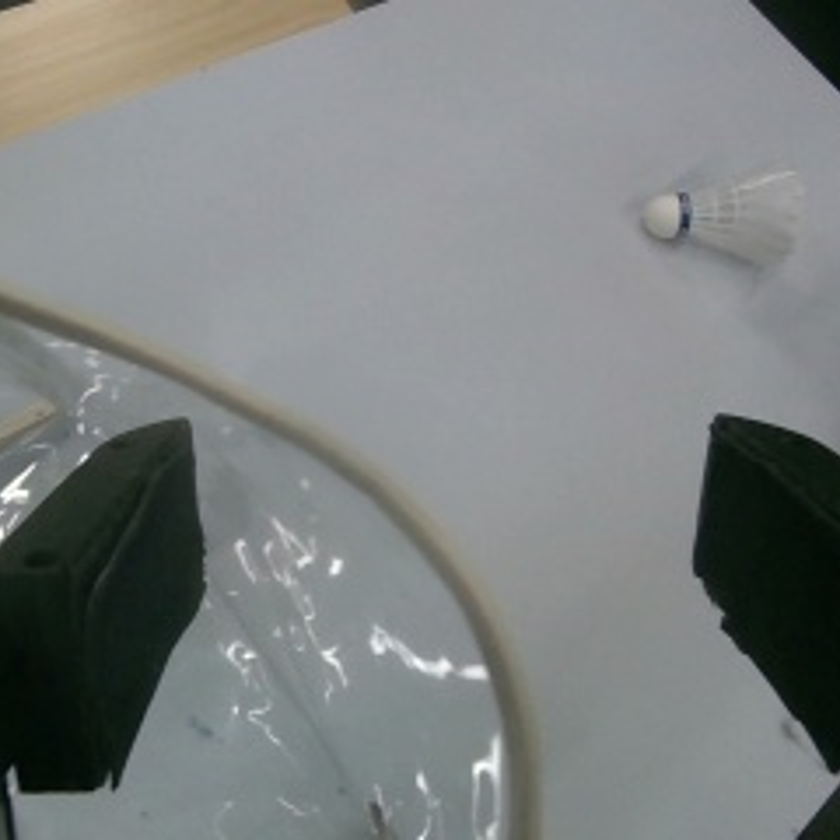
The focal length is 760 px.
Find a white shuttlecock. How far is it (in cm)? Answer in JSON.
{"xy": [736, 218], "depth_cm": 43.2}
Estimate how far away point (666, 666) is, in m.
0.364
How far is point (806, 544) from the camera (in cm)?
7.8
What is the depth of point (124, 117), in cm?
40.4
